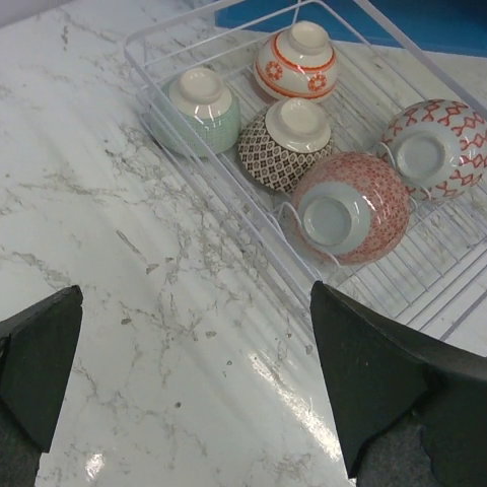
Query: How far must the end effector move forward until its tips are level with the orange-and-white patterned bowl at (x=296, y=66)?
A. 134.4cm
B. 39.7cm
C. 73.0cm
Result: B
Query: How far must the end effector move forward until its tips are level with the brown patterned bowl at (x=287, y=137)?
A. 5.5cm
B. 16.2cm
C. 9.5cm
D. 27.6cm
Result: D
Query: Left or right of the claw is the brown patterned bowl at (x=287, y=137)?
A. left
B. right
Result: B
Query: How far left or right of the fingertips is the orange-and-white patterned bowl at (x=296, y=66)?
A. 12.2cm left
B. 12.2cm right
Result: B
